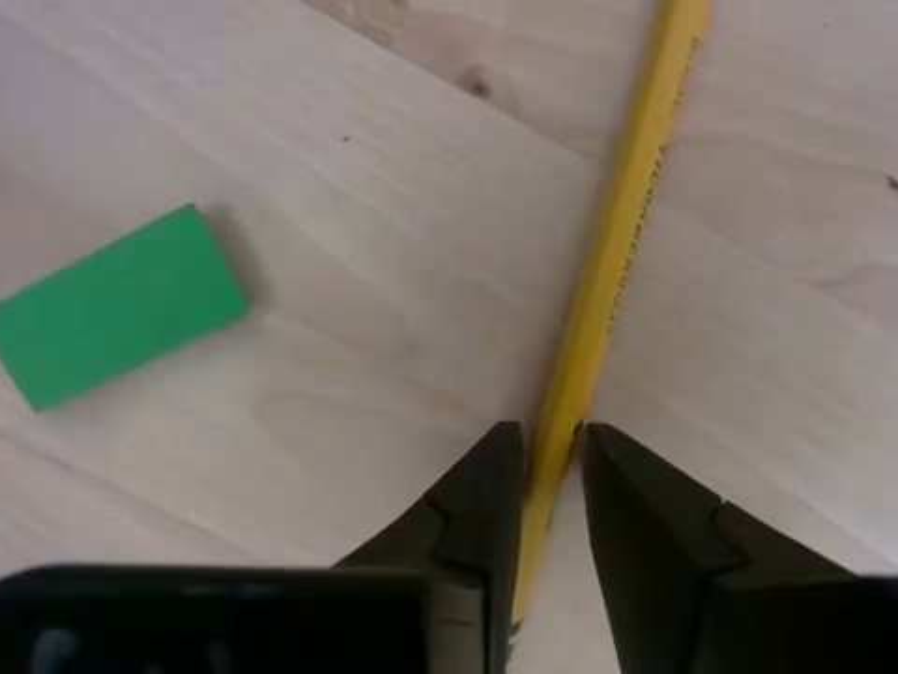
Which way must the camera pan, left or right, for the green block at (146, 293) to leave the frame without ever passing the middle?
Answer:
right
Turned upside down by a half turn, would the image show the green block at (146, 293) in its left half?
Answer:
no
